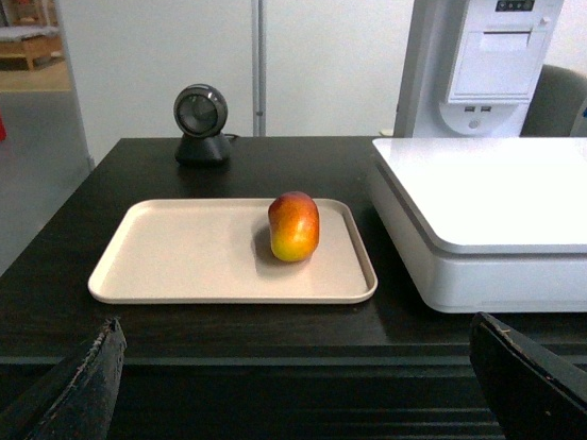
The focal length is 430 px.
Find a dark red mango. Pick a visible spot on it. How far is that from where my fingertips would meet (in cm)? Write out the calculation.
Where the fingertips would meet: at (295, 332), depth ≈ 10.0 cm
Dark red mango: at (295, 227), depth ≈ 47.2 cm
Ahead = object depth - fingertip depth = 47.2 - 10.0 = 37.2 cm
Right of the fingertips ≈ 3.2 cm
Down from the fingertips ≈ -3.1 cm
Total distance = sqrt(ahead^2 + right^2 + down^2) = sqrt(37.2^2 + 3.2^2 + (-3.1)^2) = 37.5 cm
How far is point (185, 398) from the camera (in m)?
0.409
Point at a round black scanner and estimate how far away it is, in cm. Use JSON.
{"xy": [201, 120], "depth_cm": 73.2}
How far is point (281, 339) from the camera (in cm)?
39.4
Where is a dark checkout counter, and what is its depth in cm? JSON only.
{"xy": [56, 291], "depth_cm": 45.4}
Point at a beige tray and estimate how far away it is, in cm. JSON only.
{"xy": [195, 259], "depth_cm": 50.2}
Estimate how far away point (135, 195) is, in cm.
65.7
